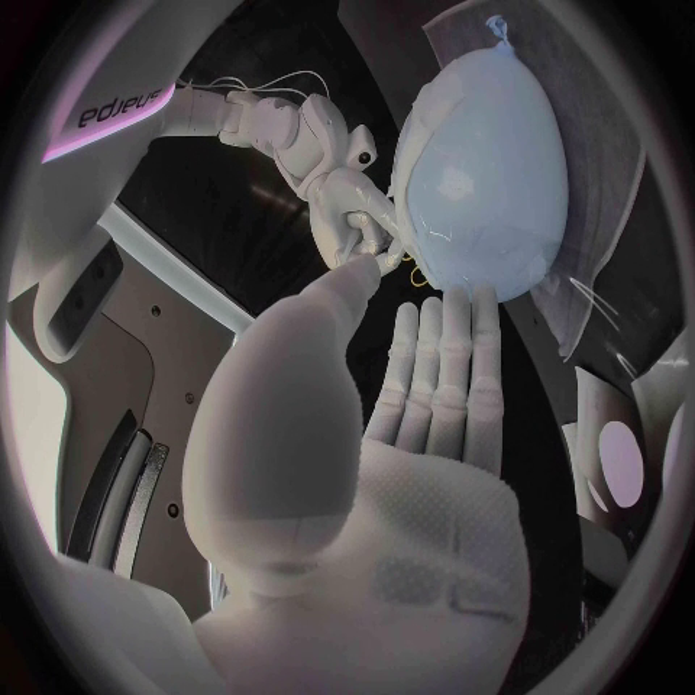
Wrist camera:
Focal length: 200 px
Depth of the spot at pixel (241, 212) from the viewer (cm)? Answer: Around 101.7 centimetres.
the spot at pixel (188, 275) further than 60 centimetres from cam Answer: Yes.
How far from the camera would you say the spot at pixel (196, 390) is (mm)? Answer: 1128 millimetres from the camera.
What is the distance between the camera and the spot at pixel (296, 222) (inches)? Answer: Roughly 43.8 inches.
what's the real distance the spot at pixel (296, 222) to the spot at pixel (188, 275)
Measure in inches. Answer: Best guess: 38.9 inches.
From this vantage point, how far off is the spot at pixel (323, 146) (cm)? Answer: That's 19.4 centimetres.
